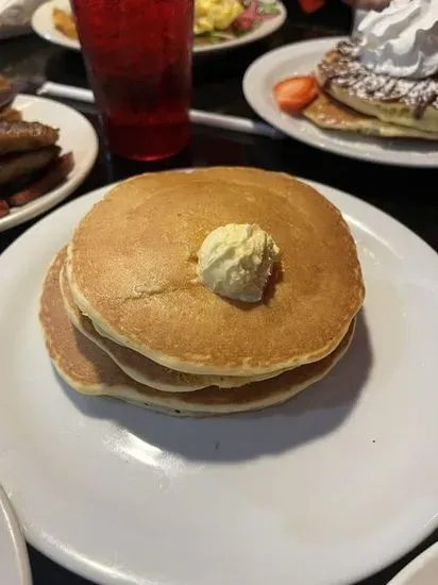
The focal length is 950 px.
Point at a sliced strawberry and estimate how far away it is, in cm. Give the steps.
Position in the image: (296, 93)
Endpoints: (276, 103), (316, 82)
Apparent size = √((316 − 276)² + (103 − 82)²) = 45 px
Real size ≈ 3.1 cm
Distance = focal length × real size ÷ apparent size = 950 × 3.1 ÷ 45 = 65.4 cm
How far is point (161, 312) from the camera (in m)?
0.424
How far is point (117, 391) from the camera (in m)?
0.436
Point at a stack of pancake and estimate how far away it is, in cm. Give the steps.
Position in the image: (177, 317)
Endpoints: (39, 314), (358, 276)
Apparent size = √((358 − 39)² + (314 − 276)²) = 321 px
Real size ≈ 14.9 cm
Distance = focal length × real size ÷ apparent size = 950 × 14.9 ÷ 321 = 44.1 cm
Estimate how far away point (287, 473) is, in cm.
41.4
